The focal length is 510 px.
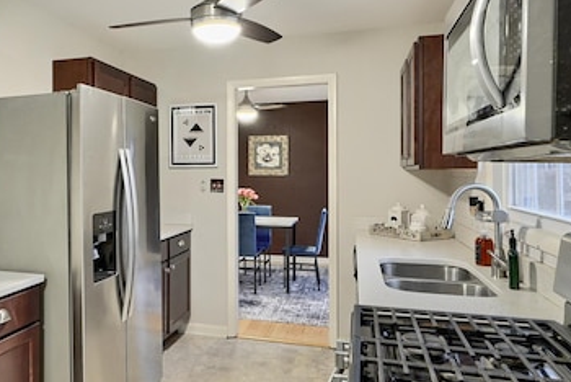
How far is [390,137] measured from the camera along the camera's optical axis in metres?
4.05

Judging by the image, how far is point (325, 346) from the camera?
13.4 ft

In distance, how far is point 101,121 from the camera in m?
2.26

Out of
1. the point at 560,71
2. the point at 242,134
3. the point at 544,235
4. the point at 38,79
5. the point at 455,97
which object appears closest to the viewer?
the point at 560,71

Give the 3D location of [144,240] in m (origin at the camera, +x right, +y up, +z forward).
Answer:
(-0.79, -0.28, 2.73)

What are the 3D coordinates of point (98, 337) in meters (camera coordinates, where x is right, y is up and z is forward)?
(-0.87, -0.68, 2.27)

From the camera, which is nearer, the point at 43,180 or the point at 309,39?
the point at 43,180

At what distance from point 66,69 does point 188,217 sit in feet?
5.62

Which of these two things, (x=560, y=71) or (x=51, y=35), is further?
(x=51, y=35)

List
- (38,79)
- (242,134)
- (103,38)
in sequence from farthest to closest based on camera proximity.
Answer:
(242,134) > (103,38) > (38,79)

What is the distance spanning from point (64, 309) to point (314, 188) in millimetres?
5814

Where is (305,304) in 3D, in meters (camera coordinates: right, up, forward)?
(0.17, -1.15, 5.36)

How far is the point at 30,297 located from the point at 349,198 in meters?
2.62

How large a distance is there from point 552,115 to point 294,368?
314 cm

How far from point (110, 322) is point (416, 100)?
2100 millimetres

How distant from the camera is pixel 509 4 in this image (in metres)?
0.92

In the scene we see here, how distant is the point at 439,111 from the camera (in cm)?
296

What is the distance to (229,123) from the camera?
4.20 metres

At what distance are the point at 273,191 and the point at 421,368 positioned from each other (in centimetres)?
676

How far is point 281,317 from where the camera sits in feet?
15.9

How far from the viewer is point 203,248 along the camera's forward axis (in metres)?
4.24

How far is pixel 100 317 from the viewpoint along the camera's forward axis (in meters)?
2.28
